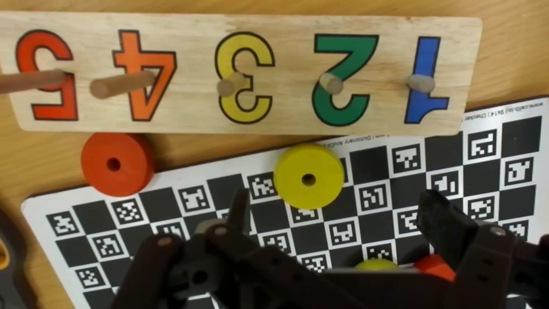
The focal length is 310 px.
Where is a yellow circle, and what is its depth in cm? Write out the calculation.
Position in the image: (309, 175)
Opposite edges: (273, 176), (343, 176)
Apparent span = 343 − 273 = 70 px
True span ≈ 3.6 cm
Depth = focal length × true span / apparent span = 310 × 3.6 / 70 = 15.9 cm
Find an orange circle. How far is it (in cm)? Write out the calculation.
Position in the image: (117, 160)
Opposite edges: (81, 164), (153, 164)
Apparent span = 153 − 81 = 72 px
True span ≈ 3.7 cm
Depth = focal length × true span / apparent span = 310 × 3.7 / 72 = 15.9 cm
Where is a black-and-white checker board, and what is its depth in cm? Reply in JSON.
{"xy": [483, 165], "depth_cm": 17.2}
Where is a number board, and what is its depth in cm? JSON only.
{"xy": [283, 49], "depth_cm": 13.9}
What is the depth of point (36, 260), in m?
0.204
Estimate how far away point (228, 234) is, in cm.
11.3
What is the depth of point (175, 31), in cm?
13.7
